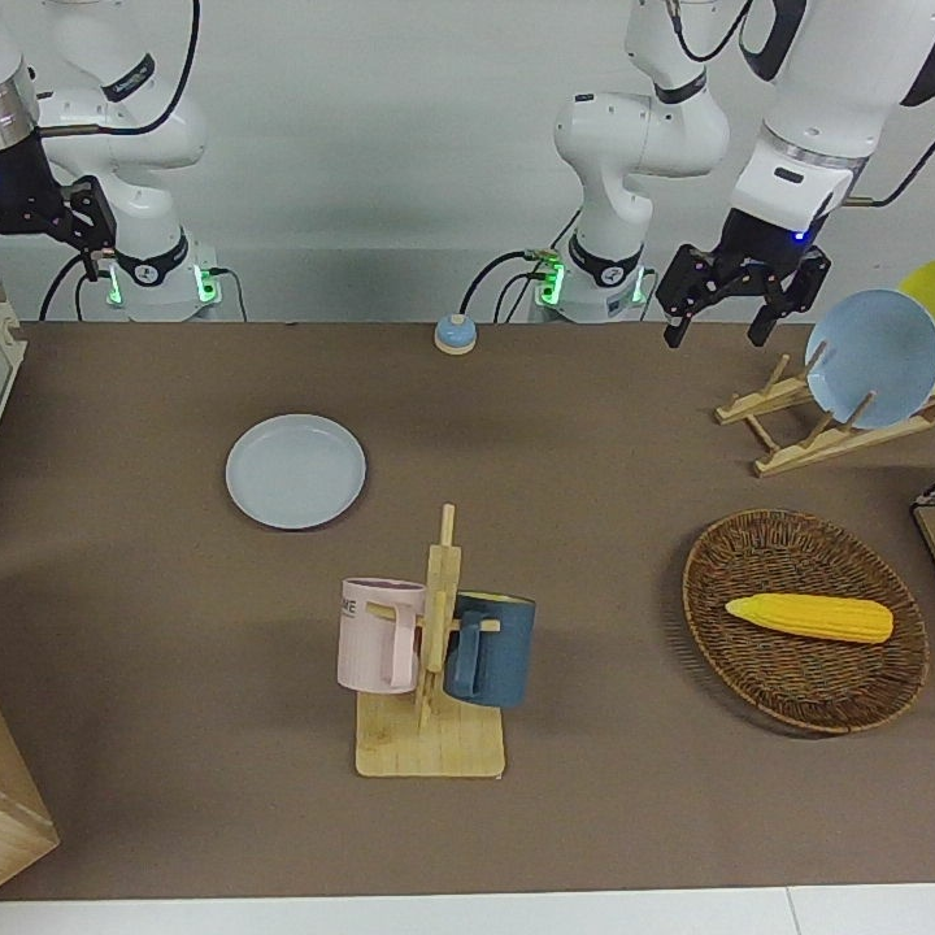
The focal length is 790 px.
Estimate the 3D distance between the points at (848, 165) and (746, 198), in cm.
8.3
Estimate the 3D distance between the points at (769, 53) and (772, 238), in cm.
14.2
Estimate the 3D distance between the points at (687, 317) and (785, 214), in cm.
15.4
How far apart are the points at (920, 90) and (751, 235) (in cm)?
17.1
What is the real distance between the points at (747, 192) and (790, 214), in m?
0.04
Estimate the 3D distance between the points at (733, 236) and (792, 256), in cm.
5.2
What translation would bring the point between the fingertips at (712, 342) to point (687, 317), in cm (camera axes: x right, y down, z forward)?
-4.2, -1.6, -4.6
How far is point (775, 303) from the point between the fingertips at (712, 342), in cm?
7.0
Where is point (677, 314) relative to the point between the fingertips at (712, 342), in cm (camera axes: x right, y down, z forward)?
-5.1, -1.9, -4.5
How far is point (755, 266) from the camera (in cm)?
72.0
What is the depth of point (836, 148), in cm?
60.5
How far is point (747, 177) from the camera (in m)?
0.62
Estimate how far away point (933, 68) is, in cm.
63.5
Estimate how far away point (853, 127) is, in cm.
59.6
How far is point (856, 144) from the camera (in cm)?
60.4
